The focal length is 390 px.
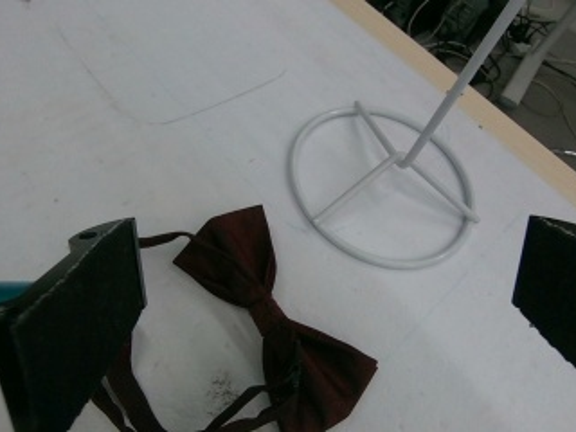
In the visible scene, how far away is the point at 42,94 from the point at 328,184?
199 mm

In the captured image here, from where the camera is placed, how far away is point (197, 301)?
20.8 cm

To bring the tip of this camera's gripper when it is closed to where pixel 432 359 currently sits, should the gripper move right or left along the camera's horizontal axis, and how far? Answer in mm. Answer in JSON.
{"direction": "right", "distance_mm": 72}

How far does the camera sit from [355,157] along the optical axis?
0.935ft

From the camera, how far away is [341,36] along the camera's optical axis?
1.179ft

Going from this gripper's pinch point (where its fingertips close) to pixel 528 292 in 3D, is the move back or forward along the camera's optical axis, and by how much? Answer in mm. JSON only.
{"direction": "back", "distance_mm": 24}

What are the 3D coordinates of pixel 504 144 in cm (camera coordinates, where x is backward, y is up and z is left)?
(-32.7, 5.9, -18.1)

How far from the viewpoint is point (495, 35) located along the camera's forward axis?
171 mm

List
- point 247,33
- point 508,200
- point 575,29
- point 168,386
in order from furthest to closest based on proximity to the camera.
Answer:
point 575,29 > point 247,33 > point 508,200 > point 168,386

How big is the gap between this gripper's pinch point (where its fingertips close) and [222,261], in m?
0.103

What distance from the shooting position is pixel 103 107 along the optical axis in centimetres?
26.1

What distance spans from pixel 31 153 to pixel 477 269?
28.8 centimetres

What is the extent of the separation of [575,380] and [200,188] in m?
0.249

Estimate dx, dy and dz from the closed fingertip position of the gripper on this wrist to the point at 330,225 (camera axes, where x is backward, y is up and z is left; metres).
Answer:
(-0.138, 0.000, -0.019)

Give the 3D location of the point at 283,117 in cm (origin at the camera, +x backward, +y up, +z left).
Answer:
(-29.2, 7.3, 0.3)

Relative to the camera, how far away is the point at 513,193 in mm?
299

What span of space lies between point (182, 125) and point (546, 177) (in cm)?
30.1

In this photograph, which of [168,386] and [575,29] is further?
[575,29]

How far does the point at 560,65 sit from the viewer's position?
172.0 cm

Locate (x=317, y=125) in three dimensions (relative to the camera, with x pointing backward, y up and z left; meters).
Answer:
(-0.291, 0.068, -0.022)

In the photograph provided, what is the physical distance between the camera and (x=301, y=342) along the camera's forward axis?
0.195 meters

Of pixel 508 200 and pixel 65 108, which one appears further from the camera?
pixel 508 200

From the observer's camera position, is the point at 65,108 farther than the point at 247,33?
No

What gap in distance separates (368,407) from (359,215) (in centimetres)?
11.6

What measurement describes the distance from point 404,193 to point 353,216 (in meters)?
0.046

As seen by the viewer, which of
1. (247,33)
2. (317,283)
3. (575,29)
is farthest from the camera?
(575,29)

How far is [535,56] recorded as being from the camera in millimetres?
1608
